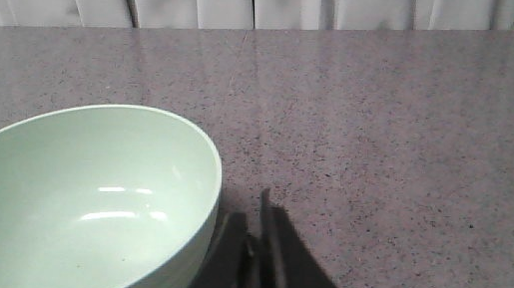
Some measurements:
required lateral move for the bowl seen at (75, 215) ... left
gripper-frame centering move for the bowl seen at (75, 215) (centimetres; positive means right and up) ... [-14.7, -14.9]
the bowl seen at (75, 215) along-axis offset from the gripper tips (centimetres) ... 25.1
